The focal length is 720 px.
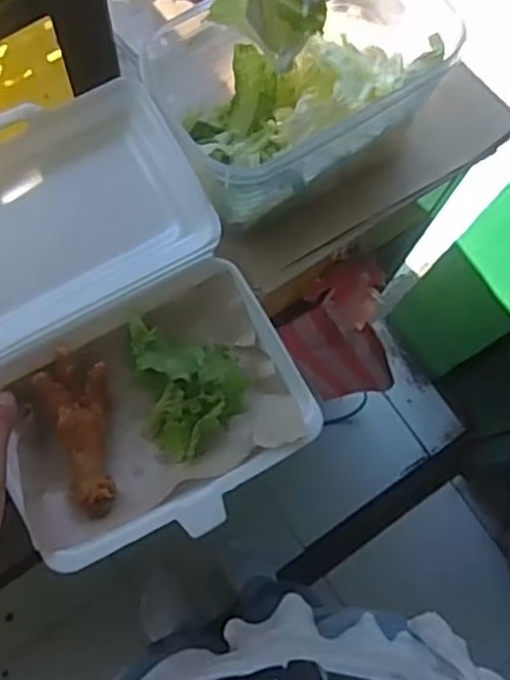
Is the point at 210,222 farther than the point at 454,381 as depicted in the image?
No

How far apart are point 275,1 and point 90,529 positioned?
33.7cm

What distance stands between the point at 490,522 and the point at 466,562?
84 millimetres

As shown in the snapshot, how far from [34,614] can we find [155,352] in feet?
3.258

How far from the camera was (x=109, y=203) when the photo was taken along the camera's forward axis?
0.474 meters

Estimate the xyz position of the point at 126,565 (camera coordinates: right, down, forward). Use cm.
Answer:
(-23.1, 40.2, 128.6)

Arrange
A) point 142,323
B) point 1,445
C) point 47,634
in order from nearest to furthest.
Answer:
1. point 1,445
2. point 142,323
3. point 47,634

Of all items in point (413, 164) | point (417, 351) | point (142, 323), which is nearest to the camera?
point (142, 323)

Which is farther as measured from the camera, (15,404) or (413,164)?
(413,164)

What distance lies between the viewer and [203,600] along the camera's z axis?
1280 millimetres

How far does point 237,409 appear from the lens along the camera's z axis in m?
0.447

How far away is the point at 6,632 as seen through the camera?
48.54 inches

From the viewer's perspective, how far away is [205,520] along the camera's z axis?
1.377ft

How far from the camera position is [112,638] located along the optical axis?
1.265 metres

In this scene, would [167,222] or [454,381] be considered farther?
[454,381]

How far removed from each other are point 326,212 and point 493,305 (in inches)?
23.81

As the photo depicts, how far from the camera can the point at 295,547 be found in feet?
4.325

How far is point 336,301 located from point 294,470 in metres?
0.712

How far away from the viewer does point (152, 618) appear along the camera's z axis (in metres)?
1.272

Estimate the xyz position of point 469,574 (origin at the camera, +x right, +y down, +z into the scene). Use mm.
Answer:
(380, 419, 1346)

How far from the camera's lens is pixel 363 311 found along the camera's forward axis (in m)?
0.684

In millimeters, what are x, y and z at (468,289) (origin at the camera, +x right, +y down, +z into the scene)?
(322, -78, 1122)

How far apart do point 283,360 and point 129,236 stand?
5.16 inches
